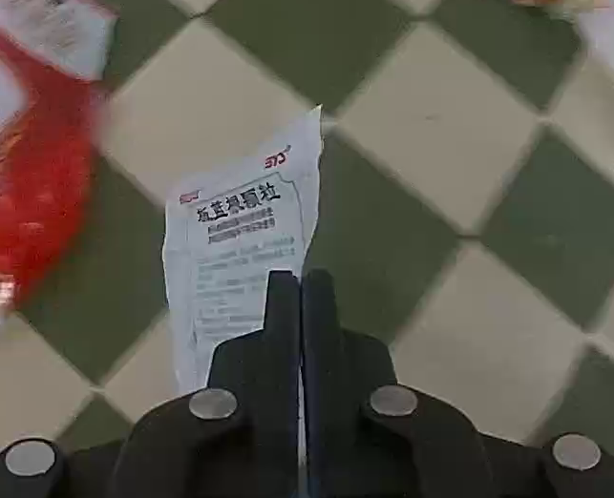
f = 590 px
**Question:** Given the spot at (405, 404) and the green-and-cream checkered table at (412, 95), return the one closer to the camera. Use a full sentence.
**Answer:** Looking at the spot at (405, 404) and the green-and-cream checkered table at (412, 95), the camera sits closer to the spot at (405, 404).

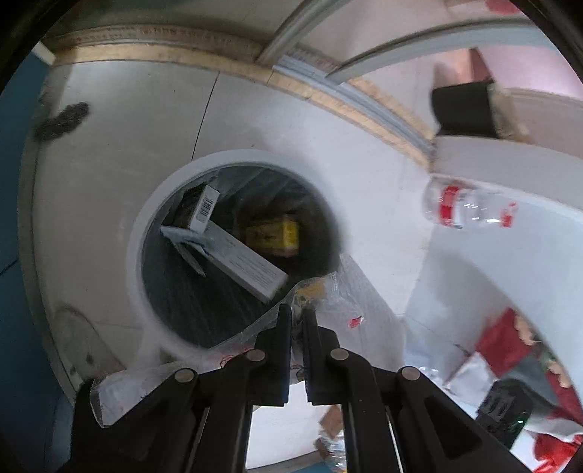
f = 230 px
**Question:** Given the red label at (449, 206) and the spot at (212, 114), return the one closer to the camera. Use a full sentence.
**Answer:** Looking at the red label at (449, 206) and the spot at (212, 114), the camera sits closer to the spot at (212, 114).

